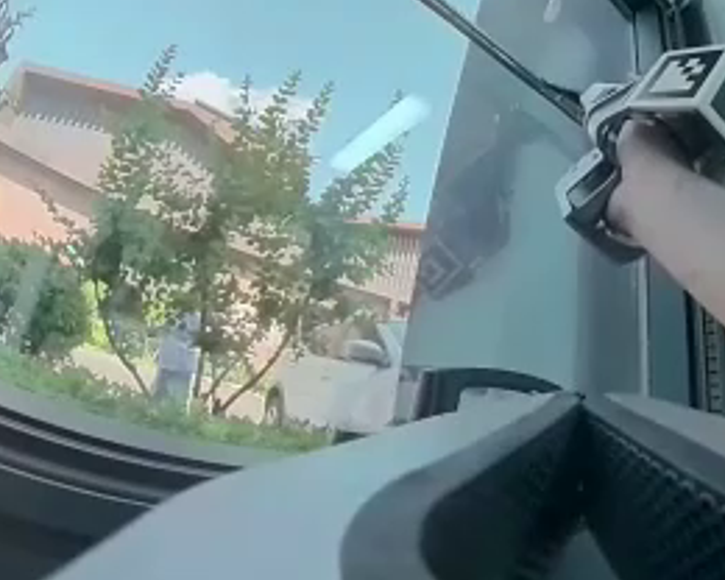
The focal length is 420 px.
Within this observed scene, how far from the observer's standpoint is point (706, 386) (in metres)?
0.363

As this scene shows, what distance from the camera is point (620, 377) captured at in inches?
18.17

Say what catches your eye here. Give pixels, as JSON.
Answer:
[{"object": "blade", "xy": [492, 48]}]

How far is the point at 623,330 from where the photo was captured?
0.472 meters

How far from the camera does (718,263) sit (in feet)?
0.575

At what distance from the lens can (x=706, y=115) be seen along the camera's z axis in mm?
166

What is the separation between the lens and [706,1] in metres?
0.478

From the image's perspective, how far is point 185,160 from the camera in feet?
1.106

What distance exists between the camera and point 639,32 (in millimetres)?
533
